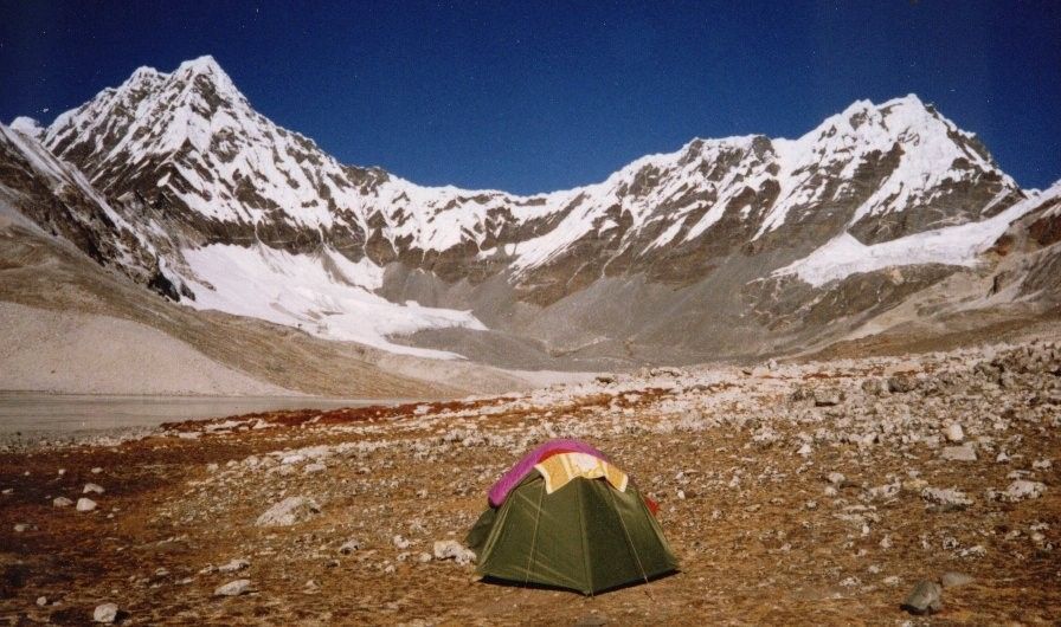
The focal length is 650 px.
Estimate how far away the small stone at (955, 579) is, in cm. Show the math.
Edges: (940, 583), (974, 579)
Real span: about 38.6 cm
Span in the image = sqrt((974 - 940)^2 + (583 - 579)^2) = 34 px
Distance from the camera = focal length * real span / span in the image = 650 * 38.6 / 34 = 737.9 cm
